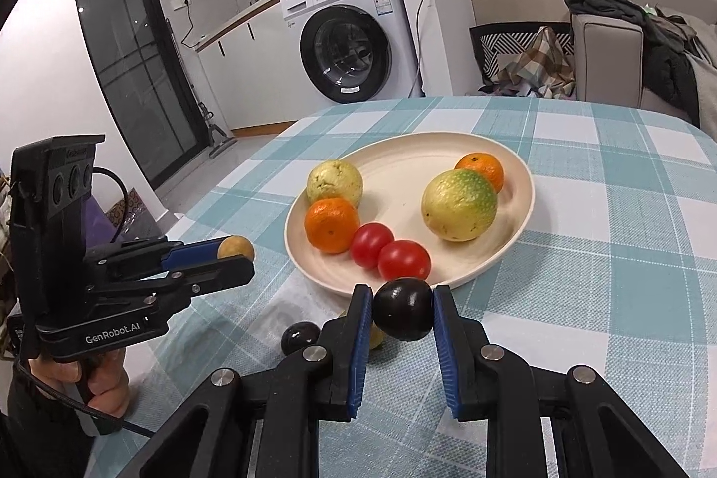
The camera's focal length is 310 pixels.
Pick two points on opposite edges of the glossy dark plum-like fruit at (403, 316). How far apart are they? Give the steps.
Physical size ≈ 2.5 cm
Opposite edges: (403, 277), (403, 341)
Size in pixels = 341 − 277 = 64 px
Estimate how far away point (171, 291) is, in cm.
12.5
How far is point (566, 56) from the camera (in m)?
1.182
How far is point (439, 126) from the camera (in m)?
0.372
